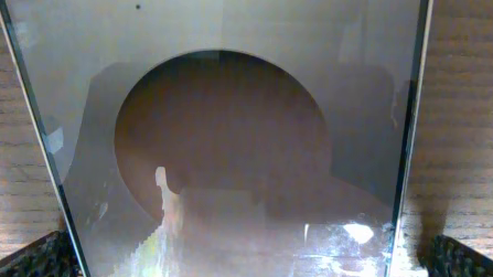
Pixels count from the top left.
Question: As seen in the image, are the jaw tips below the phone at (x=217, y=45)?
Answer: Yes.

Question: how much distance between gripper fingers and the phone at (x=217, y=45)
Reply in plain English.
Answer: Right now, the phone at (x=217, y=45) is 5.6 cm from the gripper tips.

